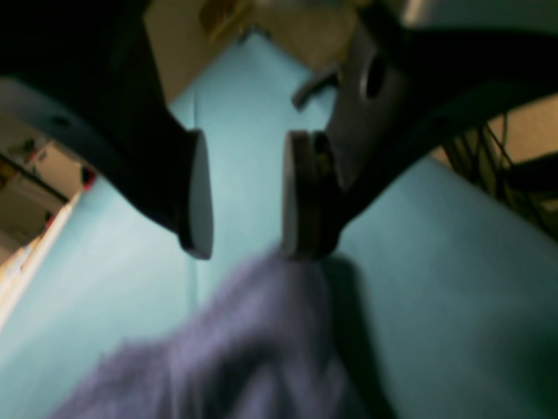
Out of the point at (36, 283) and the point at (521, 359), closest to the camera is the point at (521, 359).
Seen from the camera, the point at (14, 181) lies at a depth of 3462 mm.
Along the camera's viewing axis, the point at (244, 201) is 273 mm out.
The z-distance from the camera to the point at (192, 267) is 259 mm.
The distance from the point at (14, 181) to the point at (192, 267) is 4483 mm.
